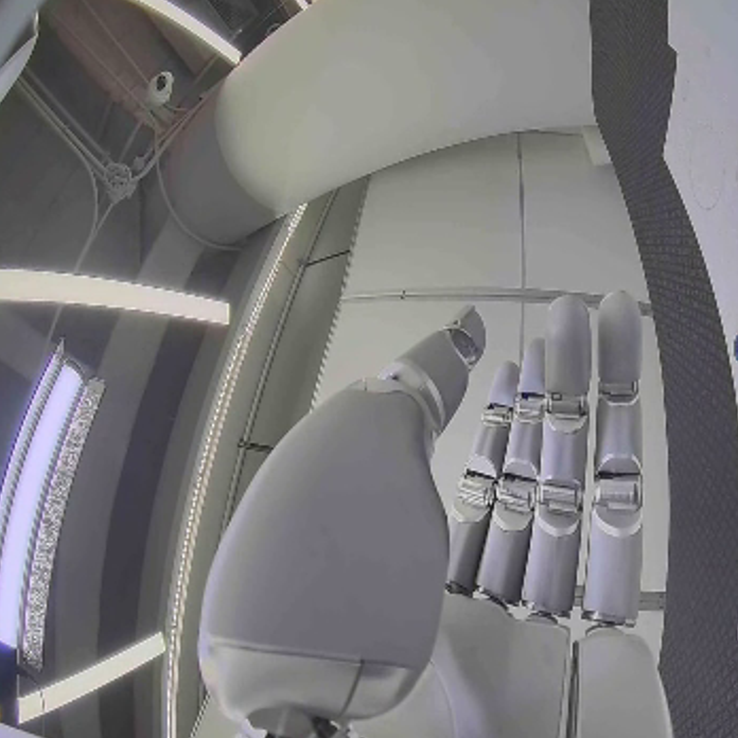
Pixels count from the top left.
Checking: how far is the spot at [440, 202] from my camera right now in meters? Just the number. 1.31
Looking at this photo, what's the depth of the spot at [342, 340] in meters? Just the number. 1.34
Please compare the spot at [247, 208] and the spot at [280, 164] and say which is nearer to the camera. spot at [280, 164]
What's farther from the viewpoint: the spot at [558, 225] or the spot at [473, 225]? spot at [473, 225]
